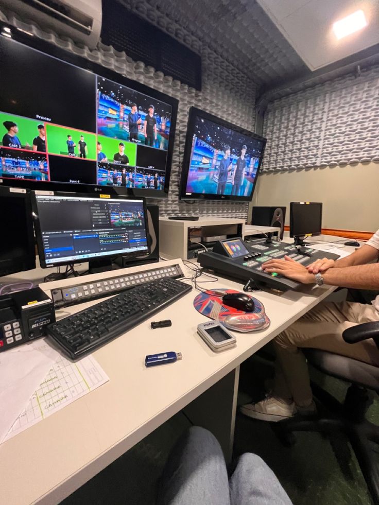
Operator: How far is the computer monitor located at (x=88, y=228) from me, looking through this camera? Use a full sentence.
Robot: Looking through the camera, the computer monitor located at (x=88, y=228) is about 80.9 centimeters away.
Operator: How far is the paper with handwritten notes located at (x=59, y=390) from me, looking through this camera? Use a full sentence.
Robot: Looking through the camera, the paper with handwritten notes located at (x=59, y=390) is about 44.0 centimeters away.
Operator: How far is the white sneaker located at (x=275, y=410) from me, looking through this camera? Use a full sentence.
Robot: Looking through the camera, the white sneaker located at (x=275, y=410) is about 91.9 centimeters away.
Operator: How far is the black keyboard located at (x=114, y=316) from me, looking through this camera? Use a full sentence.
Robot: Looking through the camera, the black keyboard located at (x=114, y=316) is about 60.8 centimeters away.
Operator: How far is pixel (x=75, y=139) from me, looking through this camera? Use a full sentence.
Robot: Looking through the camera, pixel (x=75, y=139) is about 105.5 centimeters away.
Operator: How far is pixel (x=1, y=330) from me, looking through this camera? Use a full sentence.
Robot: Looking through the camera, pixel (x=1, y=330) is about 51.8 centimeters away.
